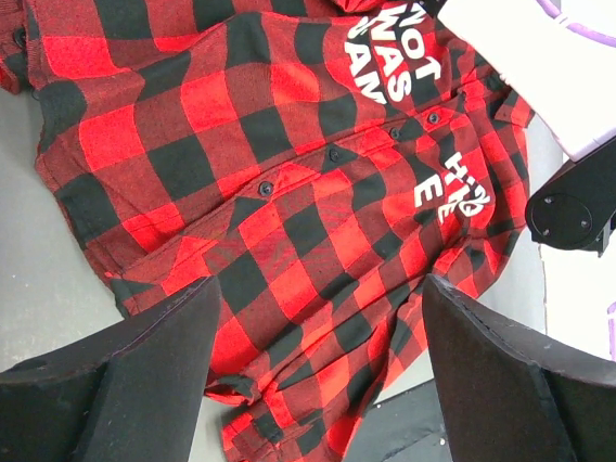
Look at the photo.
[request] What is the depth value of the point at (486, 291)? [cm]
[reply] 53.1
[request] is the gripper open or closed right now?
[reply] it's open
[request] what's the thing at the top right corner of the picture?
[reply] it looks like part of a white robot arm with a black joint and a purple cable.
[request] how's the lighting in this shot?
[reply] bright and fairly even
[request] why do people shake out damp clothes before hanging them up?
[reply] it gets rid of some of the wrinkles and helps them dry more evenly.
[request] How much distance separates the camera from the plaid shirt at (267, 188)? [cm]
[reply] 36.0
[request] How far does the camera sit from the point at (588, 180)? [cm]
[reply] 33.6
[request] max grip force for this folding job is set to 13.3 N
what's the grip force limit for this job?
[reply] 13.3 N
